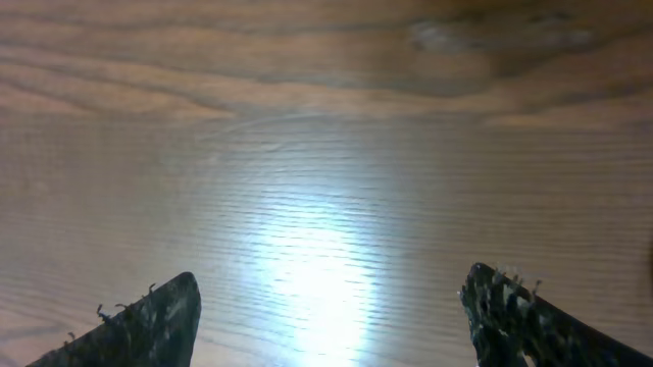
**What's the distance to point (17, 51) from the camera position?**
In camera coordinates, point (17, 51) has a depth of 217 millimeters.

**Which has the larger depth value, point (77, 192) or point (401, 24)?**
Of point (77, 192) and point (401, 24), the more distant from the viewpoint is point (77, 192).

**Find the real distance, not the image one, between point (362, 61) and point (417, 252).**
Going straight from point (362, 61) to point (417, 252) covers 116 millimeters.

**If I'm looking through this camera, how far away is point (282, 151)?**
By my estimate, point (282, 151) is 200 millimeters from the camera.

